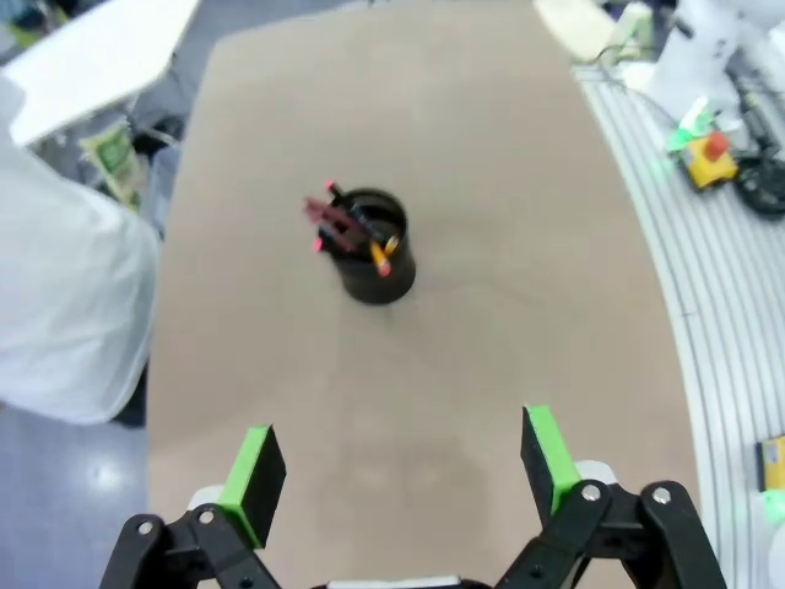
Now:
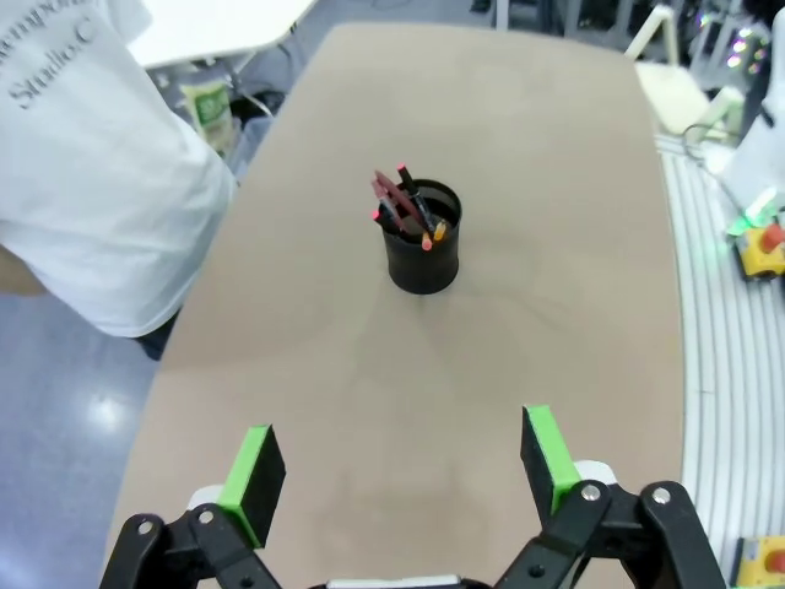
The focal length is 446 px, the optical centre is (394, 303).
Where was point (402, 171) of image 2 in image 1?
[333, 187]
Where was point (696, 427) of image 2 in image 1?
[688, 351]
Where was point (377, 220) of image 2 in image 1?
[322, 249]
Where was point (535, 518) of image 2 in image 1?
hidden
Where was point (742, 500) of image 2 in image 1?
[751, 407]
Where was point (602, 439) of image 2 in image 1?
[607, 400]
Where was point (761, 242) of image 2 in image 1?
[705, 151]
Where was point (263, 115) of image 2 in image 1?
[167, 146]
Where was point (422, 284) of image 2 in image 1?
[384, 293]
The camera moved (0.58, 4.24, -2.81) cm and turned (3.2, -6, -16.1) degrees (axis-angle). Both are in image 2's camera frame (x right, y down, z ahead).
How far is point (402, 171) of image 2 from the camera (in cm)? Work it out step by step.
In image 1: (333, 187)
Lens distortion: small
With the camera's turn undone = (333, 187) rotated by (-3.2, 6, 16.1) degrees = (410, 208)
Shift in y = 208 - 171 = 37 px
Pixels from centre = 208 - 303 = -95 px
Depth = (focal length × move down - pixels from centre × move ahead) / shift = (446 × 4.24 - (-95) × (-2.81)) / 37 = (1891.04 - 266.95) / 37 = 1624.09 / 37 = 43.9 cm
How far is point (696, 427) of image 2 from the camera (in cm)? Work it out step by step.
In image 1: (688, 351)
Lens distortion: too large to triangulate
Depth by eye ≈ 51.5 cm
